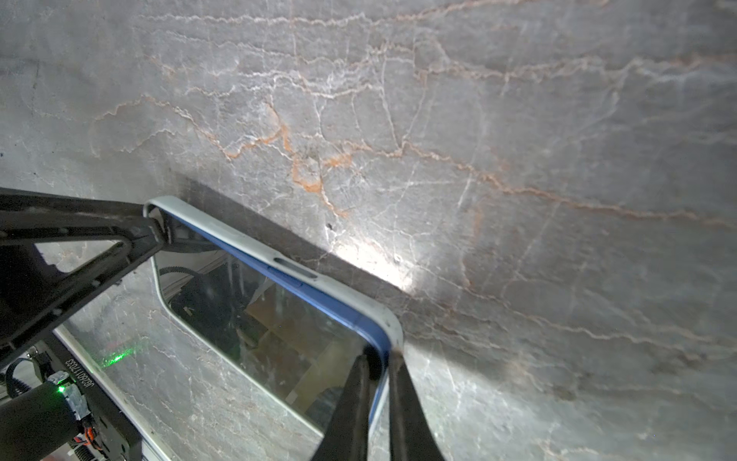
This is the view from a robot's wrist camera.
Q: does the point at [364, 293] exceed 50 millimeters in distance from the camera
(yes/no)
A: yes
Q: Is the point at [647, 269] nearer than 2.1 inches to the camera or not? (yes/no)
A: no
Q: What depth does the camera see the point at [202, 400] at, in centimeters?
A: 19.2 centimeters
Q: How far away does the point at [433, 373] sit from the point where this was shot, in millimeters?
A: 105 millimeters
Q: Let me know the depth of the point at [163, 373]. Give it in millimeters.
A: 210 millimeters
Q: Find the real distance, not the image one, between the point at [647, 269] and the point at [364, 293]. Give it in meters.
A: 0.090 meters
